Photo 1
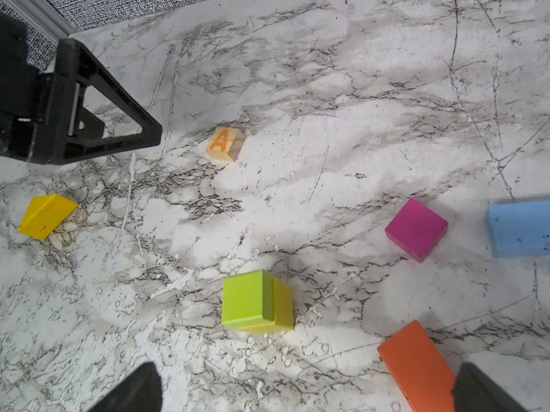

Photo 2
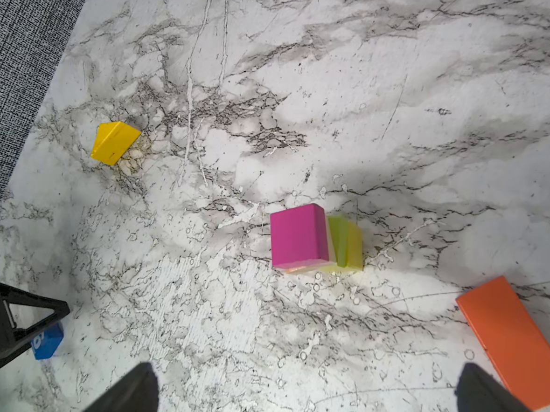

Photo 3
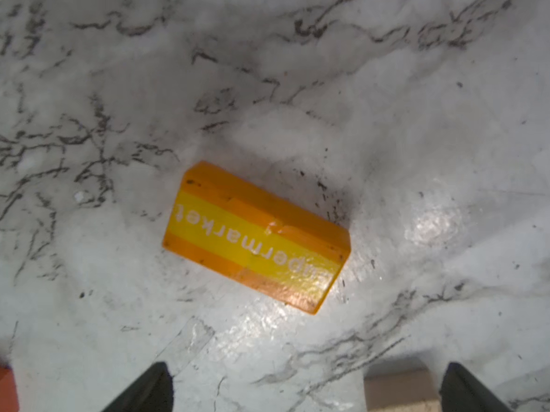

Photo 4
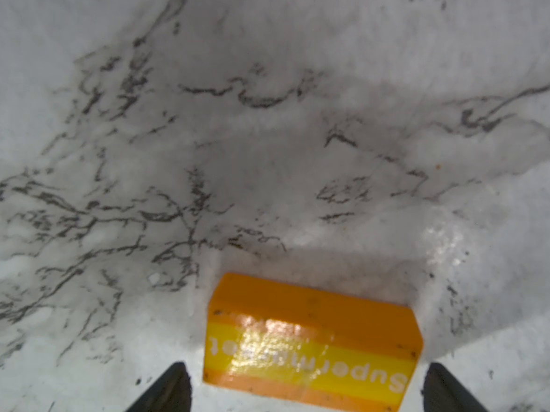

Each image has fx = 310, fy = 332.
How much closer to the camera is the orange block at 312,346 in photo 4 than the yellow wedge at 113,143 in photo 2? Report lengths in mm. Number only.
296
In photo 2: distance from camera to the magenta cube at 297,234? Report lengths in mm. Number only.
173
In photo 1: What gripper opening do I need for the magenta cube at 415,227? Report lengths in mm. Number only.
32
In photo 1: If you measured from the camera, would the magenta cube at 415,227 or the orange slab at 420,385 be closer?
orange slab
